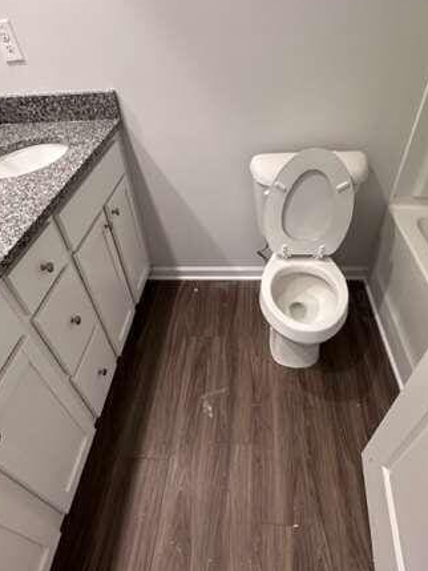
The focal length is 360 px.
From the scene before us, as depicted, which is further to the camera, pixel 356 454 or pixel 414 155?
pixel 414 155

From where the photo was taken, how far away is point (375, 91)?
4.71 ft

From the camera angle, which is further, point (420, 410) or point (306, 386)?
point (306, 386)

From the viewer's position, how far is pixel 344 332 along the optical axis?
66.4 inches

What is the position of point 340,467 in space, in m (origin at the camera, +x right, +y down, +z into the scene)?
(0.45, 0.66, 1.23)

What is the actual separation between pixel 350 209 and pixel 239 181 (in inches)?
20.5

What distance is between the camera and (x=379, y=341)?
5.37 ft

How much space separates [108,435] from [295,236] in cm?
110

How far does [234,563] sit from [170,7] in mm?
1813

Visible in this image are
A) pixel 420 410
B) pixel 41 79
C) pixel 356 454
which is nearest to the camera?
pixel 420 410

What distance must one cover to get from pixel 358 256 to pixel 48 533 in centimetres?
175

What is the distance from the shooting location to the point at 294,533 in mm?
1085

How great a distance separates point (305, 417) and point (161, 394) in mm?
602

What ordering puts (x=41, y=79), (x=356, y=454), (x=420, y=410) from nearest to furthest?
(x=420, y=410) → (x=356, y=454) → (x=41, y=79)

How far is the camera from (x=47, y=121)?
63.0 inches

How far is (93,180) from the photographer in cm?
135

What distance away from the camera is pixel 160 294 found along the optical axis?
2015mm

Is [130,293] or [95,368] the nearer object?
[95,368]

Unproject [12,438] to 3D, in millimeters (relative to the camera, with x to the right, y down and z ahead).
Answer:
(-488, 374, 854)

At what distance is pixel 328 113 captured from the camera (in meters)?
1.50

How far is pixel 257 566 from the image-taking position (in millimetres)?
1025

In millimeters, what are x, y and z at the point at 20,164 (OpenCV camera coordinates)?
(-745, -455, 1471)

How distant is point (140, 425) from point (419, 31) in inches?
67.6
